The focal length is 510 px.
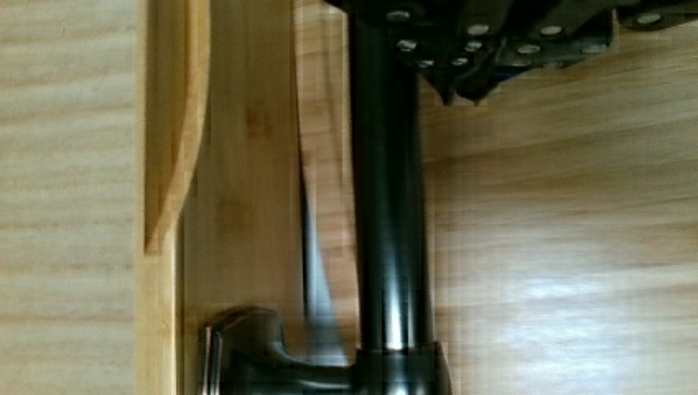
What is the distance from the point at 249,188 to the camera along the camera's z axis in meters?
0.17

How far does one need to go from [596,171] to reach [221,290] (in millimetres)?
144

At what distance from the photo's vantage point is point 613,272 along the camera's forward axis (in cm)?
18.9

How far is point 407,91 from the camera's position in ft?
0.49

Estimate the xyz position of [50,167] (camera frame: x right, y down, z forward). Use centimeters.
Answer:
(-15.8, -1.3, 26.3)

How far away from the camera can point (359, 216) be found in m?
0.15

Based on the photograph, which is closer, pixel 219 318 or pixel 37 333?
pixel 219 318

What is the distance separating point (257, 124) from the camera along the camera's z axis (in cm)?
18.6

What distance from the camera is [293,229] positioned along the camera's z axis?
206mm

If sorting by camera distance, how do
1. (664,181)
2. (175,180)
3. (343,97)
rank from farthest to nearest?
1. (343,97)
2. (664,181)
3. (175,180)

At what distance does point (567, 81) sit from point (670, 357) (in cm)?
10.9

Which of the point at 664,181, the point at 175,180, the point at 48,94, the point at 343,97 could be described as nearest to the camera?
the point at 175,180

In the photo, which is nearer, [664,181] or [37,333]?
[664,181]

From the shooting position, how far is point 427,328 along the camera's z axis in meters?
0.15

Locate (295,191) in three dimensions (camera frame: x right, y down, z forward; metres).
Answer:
(-0.026, 0.000, 0.212)

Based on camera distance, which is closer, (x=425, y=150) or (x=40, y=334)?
(x=425, y=150)

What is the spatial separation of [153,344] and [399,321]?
65mm

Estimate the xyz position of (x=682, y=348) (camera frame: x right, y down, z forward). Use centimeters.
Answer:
(11.5, 5.5, 18.0)

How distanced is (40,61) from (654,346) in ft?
1.04

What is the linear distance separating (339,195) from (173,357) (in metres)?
0.11

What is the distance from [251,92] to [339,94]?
54mm

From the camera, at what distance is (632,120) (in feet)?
0.64

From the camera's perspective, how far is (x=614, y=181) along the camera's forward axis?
19.2cm
